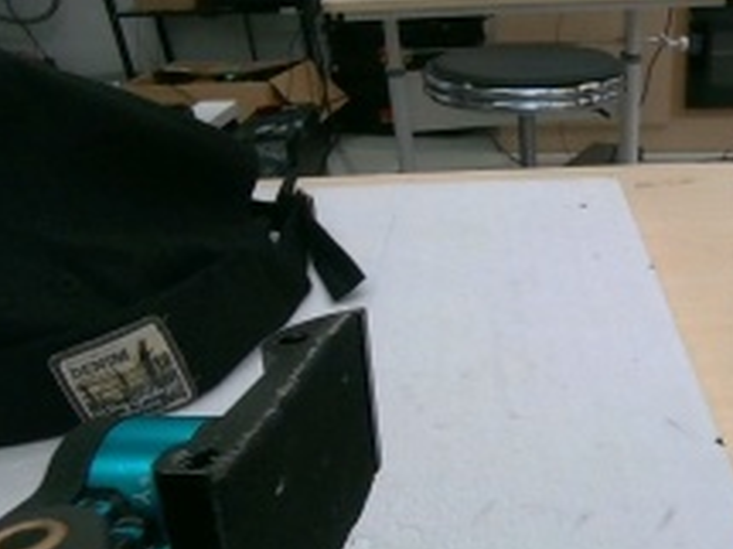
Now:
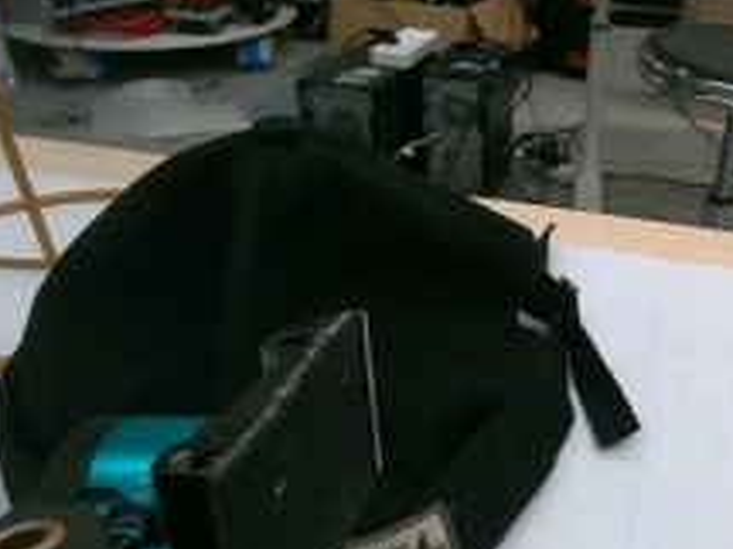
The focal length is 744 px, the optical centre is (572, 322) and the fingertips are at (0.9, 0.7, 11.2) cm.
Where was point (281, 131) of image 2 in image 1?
out of view
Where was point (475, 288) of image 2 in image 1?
[197, 186]
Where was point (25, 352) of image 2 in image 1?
out of view
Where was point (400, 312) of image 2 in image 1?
[113, 195]
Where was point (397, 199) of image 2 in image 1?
[90, 97]
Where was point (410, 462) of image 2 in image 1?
[121, 289]
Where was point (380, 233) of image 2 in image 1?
[82, 130]
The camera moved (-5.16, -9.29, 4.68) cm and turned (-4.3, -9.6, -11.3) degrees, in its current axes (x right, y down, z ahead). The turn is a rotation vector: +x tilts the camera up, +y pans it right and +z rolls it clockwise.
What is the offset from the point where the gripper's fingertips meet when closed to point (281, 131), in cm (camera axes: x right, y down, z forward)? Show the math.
Same point in image 1: out of view, so can't triangulate
Depth ≈ 22.1 cm
Right of the camera = (x - centre x) * depth / focal length = (281 - 572) * 22.1 / 744 = -8.6 cm
Down from the camera = (y - centre y) * depth / focal length = (131 - 322) * 22.1 / 744 = -5.7 cm
Offset = (right, down, depth) - fingertips = (-8.6, -5.7, 22.1) - (0.9, 0.7, 11.2) = (-9.5, -6.4, 10.9) cm
Is that point where the fingertips would close? no
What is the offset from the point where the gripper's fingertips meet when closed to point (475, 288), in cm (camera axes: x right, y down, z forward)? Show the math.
Same point in image 1: (197, 186)
Lens distortion: small
Corrected for the turn = (197, 186) rotated by (4.3, 9.6, 11.3) degrees = (373, 82)
Disparity in y = 82 - 288 = -206 px
Pixels from centre = 82 - 322 = -240 px
Depth = (focal length * move down - pixels from centre * move ahead) / disparity = (744 * (-9.29) - (-240) * 4.68) / (-206) = (-6911.76 - (-1123.2)) / (-206) = -5788.56 / (-206) = 28.1 cm
Right of the camera = (x - centre x) * depth / focal length = (475 - 572) * 28.1 / 744 = -3.7 cm
Down from the camera = (y - centre y) * depth / focal length = (288 - 322) * 28.1 / 744 = -1.3 cm
Offset = (right, down, depth) - fingertips = (-3.7, -1.3, 28.1) - (0.9, 0.7, 11.2) = (-4.6, -2.0, 16.9) cm
Is that point where the fingertips would close? no
